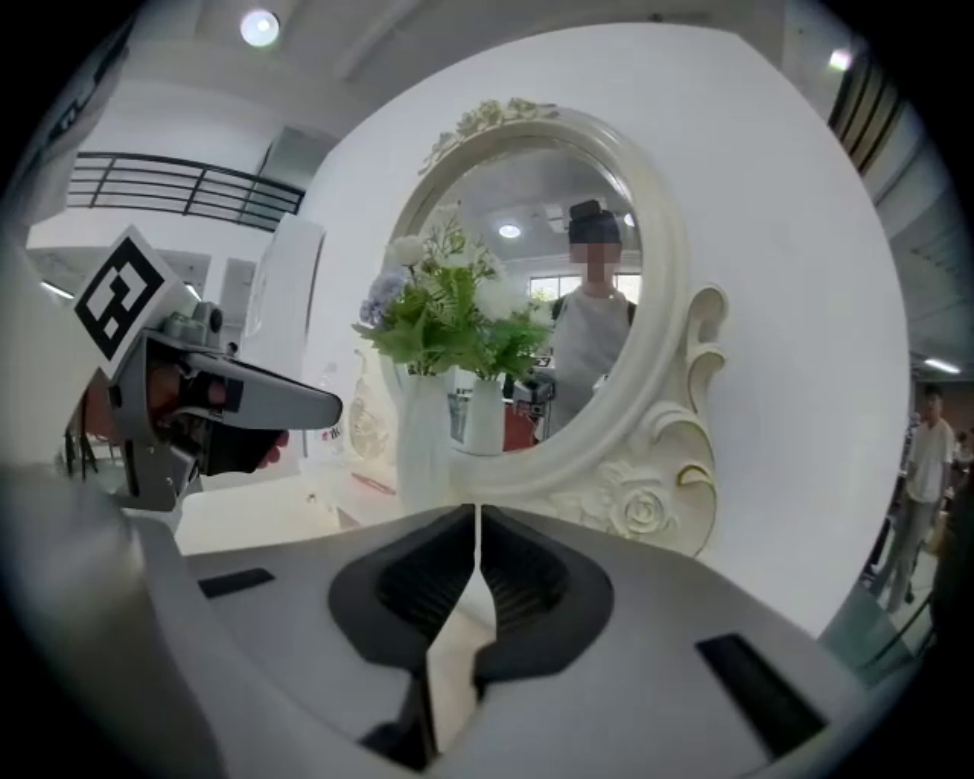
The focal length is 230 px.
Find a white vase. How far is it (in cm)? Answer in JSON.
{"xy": [420, 434], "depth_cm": 26.2}
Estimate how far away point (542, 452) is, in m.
0.252
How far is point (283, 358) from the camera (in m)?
0.965
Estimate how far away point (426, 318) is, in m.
0.238
